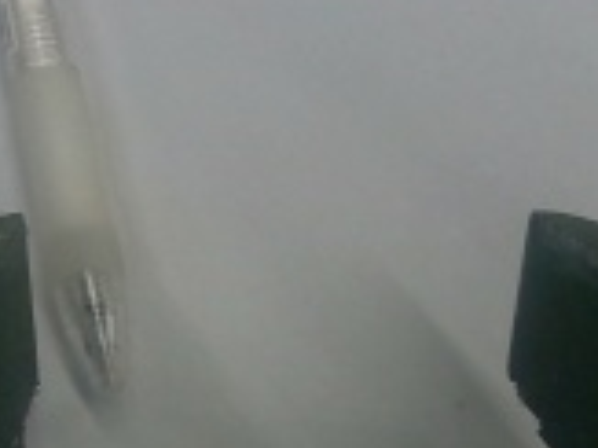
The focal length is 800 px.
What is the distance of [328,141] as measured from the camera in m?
0.137

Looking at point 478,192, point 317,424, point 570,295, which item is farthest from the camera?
point 478,192

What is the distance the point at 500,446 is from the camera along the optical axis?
0.368 ft

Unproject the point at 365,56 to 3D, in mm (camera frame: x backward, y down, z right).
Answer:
(-148, -30, 12)

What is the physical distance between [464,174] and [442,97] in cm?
1.7

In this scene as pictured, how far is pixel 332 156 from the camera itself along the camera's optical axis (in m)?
0.136

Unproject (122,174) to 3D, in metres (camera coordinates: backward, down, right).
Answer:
(-0.129, -0.008, -0.029)

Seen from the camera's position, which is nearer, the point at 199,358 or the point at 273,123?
the point at 199,358

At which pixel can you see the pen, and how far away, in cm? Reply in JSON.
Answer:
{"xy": [53, 145], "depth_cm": 12.8}

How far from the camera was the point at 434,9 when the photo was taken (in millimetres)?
157

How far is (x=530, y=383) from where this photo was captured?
0.317ft

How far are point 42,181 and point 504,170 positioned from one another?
0.250ft

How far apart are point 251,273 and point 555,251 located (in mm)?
48

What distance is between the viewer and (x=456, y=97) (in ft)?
0.478

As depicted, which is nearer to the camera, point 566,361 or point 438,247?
point 566,361

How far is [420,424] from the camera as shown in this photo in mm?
112

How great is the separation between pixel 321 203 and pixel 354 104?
2.2 cm

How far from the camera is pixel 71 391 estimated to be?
4.29 inches
